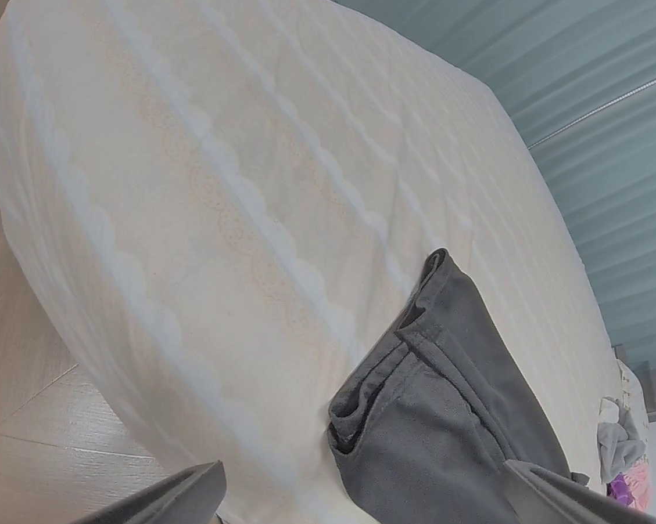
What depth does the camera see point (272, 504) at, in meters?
It's roughly 0.131 meters from the lens.
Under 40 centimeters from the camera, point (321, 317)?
yes
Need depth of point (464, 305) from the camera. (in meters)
0.241 meters from the camera.
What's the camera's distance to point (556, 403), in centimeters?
Around 34.1 centimeters.
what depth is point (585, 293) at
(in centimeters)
85.1 centimeters from the camera.
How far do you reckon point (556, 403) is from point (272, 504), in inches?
Around 17.2 inches.
